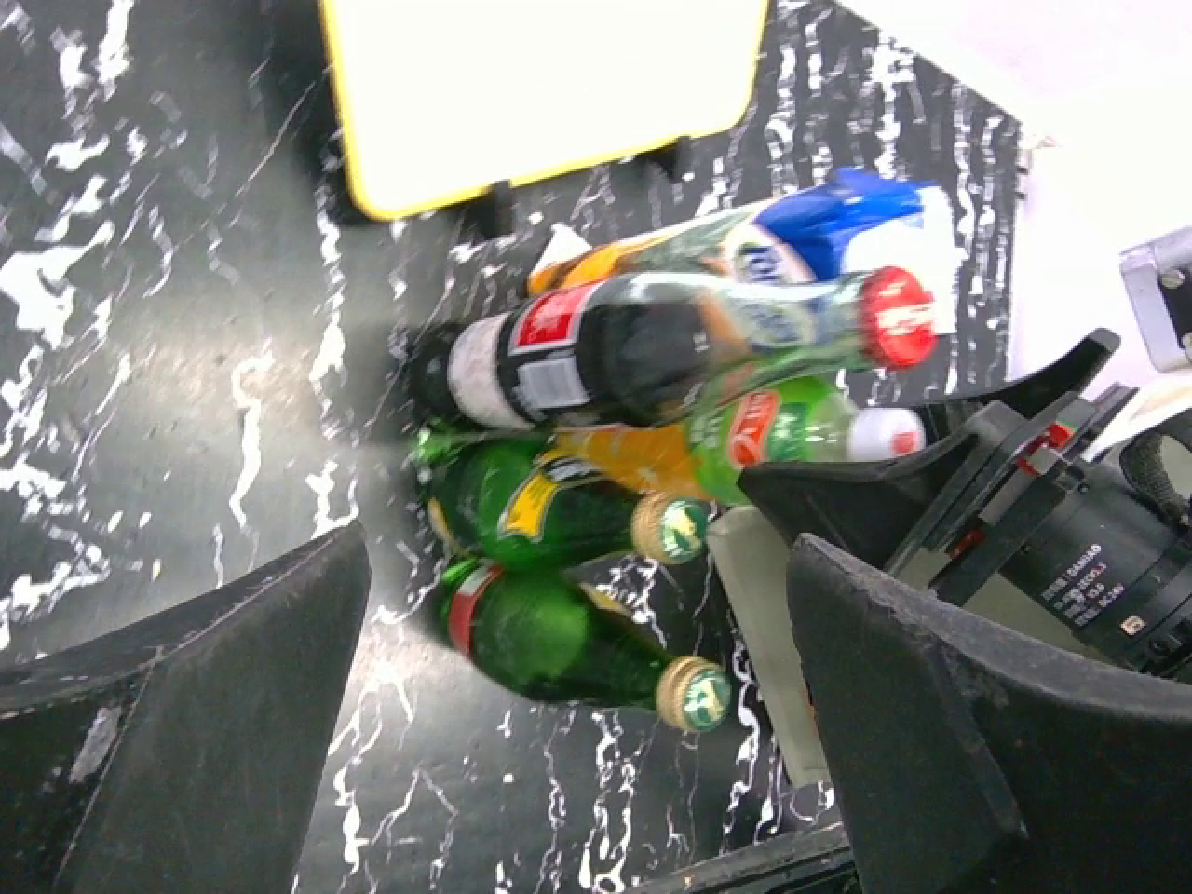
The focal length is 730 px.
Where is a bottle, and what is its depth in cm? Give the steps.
Pixel: (528, 628)
Edge pixels: (556, 701), (602, 609)
Size in the image = sqrt((602 - 556)^2 + (701 - 609)^2) = 103 px
Actual size ≈ 4.7 cm
Distance = focal length * actual size / size in the image = 730 * 4.7 / 103 = 33.3 cm
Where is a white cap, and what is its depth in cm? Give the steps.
Pixel: (887, 433)
Edge pixels: (848, 434), (924, 434)
Size in the image = 924 - 848 = 76 px
Actual size ≈ 3.2 cm
Distance = focal length * actual size / size in the image = 730 * 3.2 / 76 = 30.7 cm
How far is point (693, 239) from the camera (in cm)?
32.6
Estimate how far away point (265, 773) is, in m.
0.104
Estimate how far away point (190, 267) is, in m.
0.343
